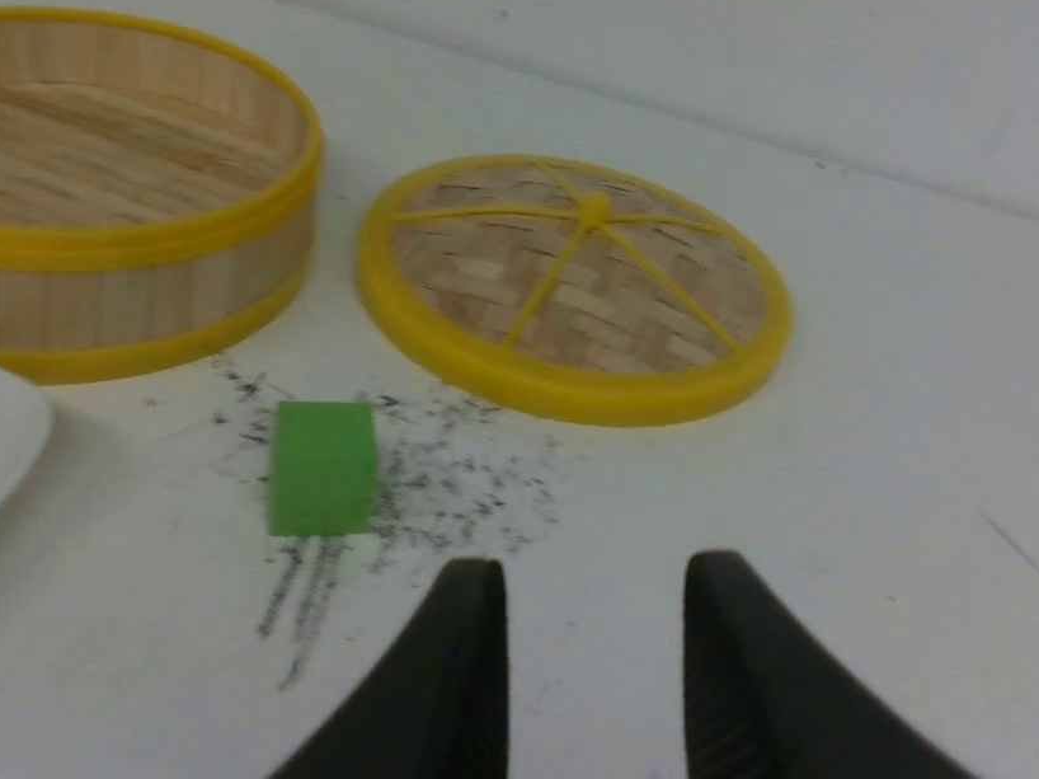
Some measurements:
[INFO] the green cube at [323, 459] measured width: 3.5 cm
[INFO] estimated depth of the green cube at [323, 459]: 39.5 cm
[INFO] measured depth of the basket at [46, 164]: 52.3 cm
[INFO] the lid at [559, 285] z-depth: 52.7 cm
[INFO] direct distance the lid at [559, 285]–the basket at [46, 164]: 23.8 cm
